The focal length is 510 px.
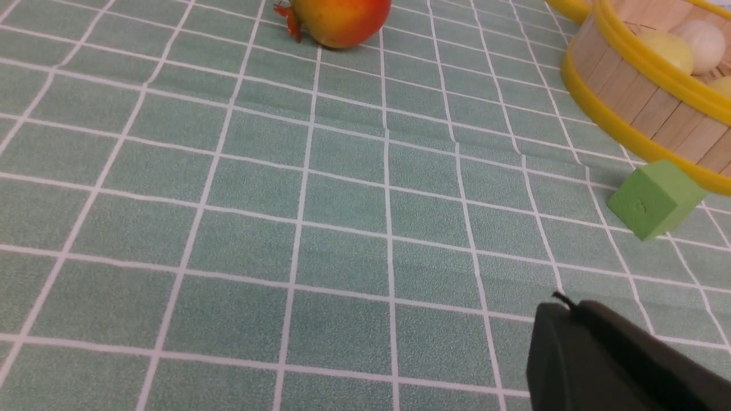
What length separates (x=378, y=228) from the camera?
0.270 meters

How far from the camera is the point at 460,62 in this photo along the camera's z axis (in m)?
0.423

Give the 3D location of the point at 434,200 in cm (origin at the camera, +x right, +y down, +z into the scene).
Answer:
(3.8, -0.7, 29.7)

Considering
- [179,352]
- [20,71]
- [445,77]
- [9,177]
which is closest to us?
[179,352]

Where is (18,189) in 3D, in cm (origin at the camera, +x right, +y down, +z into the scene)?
(-15.5, -1.0, 23.0)

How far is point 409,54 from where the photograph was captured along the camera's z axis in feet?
1.343

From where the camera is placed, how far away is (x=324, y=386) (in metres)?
0.204

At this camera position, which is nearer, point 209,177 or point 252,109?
point 209,177

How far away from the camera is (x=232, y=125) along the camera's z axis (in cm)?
29.5

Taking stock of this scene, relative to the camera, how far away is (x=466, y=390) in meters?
0.219

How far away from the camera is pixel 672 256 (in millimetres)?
324

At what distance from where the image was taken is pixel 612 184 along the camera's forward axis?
35.8cm

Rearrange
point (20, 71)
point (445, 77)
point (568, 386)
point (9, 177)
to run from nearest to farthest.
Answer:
point (568, 386), point (9, 177), point (20, 71), point (445, 77)

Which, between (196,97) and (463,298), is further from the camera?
(196,97)

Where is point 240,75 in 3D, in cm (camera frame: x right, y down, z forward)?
(-8.2, -8.8, 33.1)

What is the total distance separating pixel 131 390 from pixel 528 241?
213 mm

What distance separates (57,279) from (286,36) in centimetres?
24.1

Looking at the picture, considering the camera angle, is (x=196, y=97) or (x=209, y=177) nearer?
(x=209, y=177)

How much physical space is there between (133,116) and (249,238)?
0.102 metres

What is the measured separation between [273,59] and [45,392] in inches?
9.72

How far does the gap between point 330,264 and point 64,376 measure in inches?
4.49

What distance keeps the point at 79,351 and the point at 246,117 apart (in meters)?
0.161

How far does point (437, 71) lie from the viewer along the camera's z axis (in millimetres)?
403
